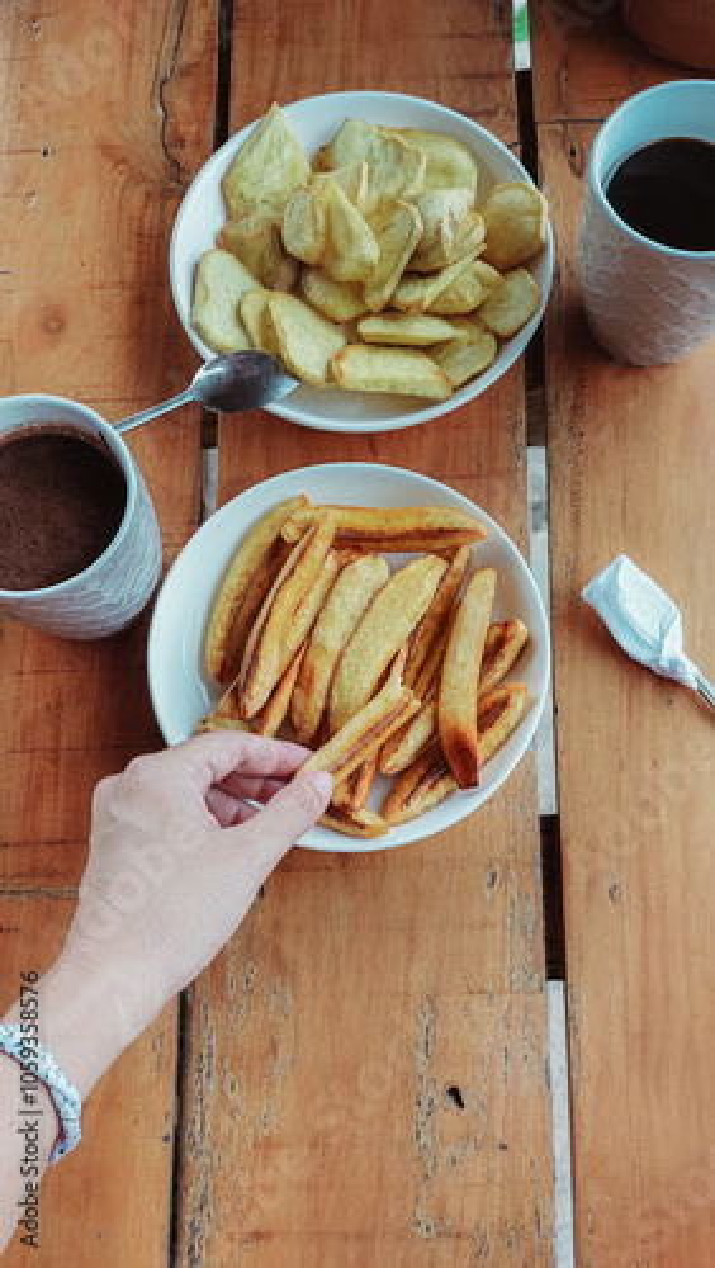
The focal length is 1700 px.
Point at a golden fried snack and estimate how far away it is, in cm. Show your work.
Location: (465, 678)
Edges: (457, 782), (480, 569)
Span in the image = √((480 - 457)² + (782 - 569)²) = 214 px
Physical span ≈ 10.4 cm
Distance = focal length · physical span / span in the image = 1700 · 10.4 / 214 = 82.6 cm
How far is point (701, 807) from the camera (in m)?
0.87
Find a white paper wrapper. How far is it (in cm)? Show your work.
Location: (640, 620)
Edges: (602, 569), (695, 688)
Span in the image = √((695 - 602)² + (688 - 569)²) = 151 px
Physical span ≈ 7.9 cm
Distance = focal length · physical span / span in the image = 1700 · 7.9 / 151 = 88.9 cm
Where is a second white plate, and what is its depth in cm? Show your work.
Location: (335, 488)
Edges: (168, 584), (548, 670)
Span in the image = √((548 - 168)² + (670 - 584)²) = 390 px
Physical span ≈ 20.0 cm
Distance = focal length · physical span / span in the image = 1700 · 20.0 / 390 = 87.2 cm
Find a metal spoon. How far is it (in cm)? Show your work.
Location: (226, 386)
Edges: (115, 424), (295, 379)
Span in the image = √((295 - 115)² + (424 - 379)²) = 186 px
Physical span ≈ 9.8 cm
Distance = focal length · physical span / span in the image = 1700 · 9.8 / 186 = 89.6 cm
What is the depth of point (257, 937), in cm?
86.3
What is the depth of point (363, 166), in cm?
89.0
